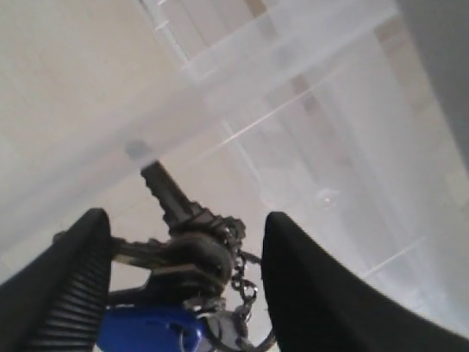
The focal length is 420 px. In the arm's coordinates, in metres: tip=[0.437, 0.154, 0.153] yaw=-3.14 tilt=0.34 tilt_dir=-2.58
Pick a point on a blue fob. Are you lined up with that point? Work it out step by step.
Blue fob: at (149, 330)
Spot straight below the gripper: (182, 231)
Gap right in the image: about -0.010 m
Gap up in the image: about -0.027 m
Image right, in the arm's axes = (cos(yaw), sin(yaw)) = (cos(-3.14), sin(-3.14)) = (-1.000, -0.002)
Image up, in the arm's axes = (-sin(yaw), cos(yaw)) = (0.002, -1.000)
Move = gap right * image right + gap up * image up = -0.010 * (-1.000, -0.002) + (-0.027) * (0.002, -1.000) = (0.010, 0.027) m
New position = tip + move = (0.437, 0.154) + (0.010, 0.027) = (0.447, 0.181) m
Length of the move = sqrt(0.010^2 + 0.027^2) = 0.029 m
Lined up (within 0.02 m)? 0.029 >= 0.02, so no
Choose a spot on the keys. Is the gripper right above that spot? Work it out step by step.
Keys: at (193, 253)
Spot straight below the gripper: (182, 231)
Gap right in the image: about 0.003 m
Gap up in the image: about -0.006 m
Image right, in the arm's axes = (cos(yaw), sin(yaw)) = (cos(-3.14), sin(-3.14)) = (-1.000, -0.002)
Image up, in the arm's axes = (-sin(yaw), cos(yaw)) = (0.002, -1.000)
Move = gap right * image right + gap up * image up = 0.003 * (-1.000, -0.002) + (-0.006) * (0.002, -1.000) = (-0.003, 0.006) m
New position = tip + move = (0.437, 0.154) + (-0.003, 0.006) = (0.434, 0.160) m
Length of the move = sqrt((-0.003)^2 + 0.006^2) = 0.007 m
Lined up (within 0.02 m)? 0.007 < 0.02, so yes
